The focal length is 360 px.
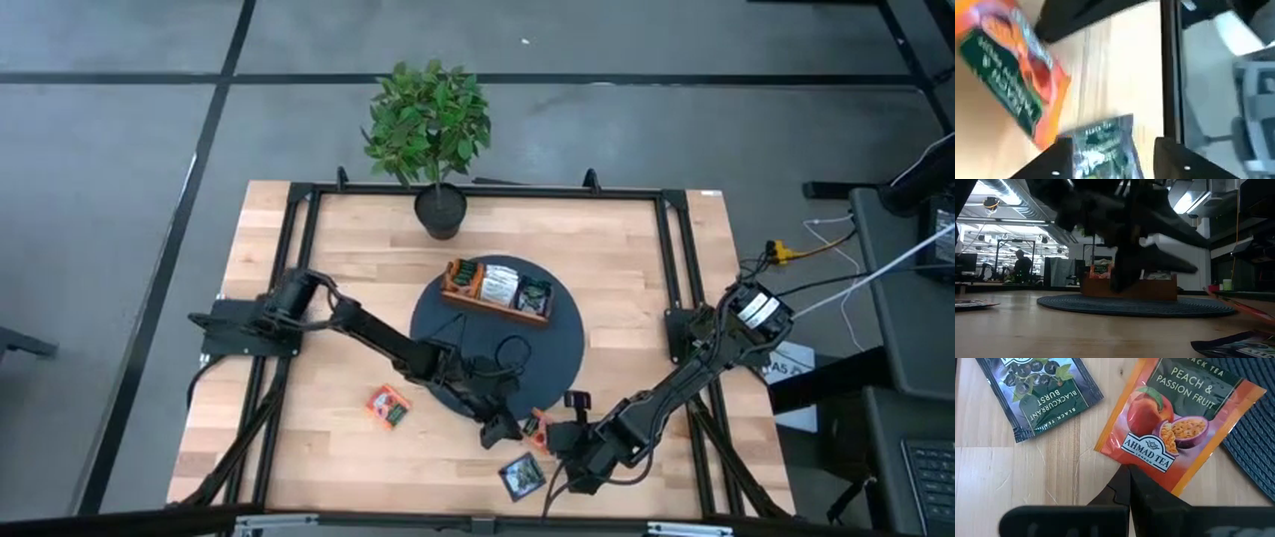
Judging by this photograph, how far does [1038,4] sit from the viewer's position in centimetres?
18.3

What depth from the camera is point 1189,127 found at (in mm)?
292

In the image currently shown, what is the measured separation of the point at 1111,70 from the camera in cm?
22.6

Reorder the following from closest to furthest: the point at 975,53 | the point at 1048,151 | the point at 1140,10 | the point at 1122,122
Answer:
the point at 1048,151 < the point at 975,53 < the point at 1122,122 < the point at 1140,10

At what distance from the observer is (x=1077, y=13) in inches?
6.69

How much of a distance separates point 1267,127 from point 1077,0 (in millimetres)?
1424

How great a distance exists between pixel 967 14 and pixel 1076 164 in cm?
8.7

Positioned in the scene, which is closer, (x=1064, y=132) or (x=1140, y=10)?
(x=1064, y=132)

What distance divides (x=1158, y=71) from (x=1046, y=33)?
124mm

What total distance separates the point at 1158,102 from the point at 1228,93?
5.192ft

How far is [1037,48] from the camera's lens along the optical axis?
0.505 feet

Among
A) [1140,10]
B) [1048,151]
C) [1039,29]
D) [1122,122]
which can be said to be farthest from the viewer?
[1140,10]

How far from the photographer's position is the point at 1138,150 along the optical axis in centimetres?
22.5

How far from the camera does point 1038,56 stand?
0.152 meters

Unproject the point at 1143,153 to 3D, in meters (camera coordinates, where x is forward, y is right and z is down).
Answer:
(0.093, 0.007, 0.016)

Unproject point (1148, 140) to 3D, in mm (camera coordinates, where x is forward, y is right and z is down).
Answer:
(240, 21, 34)

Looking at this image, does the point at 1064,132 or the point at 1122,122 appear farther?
the point at 1122,122

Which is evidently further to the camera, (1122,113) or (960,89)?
(1122,113)

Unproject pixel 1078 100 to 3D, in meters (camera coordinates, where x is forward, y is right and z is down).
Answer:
(0.192, -0.020, 0.006)

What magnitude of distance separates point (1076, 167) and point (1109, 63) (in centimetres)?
7.7

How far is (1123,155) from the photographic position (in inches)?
8.13

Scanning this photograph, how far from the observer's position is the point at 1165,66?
29.6cm

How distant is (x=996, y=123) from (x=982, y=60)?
34mm
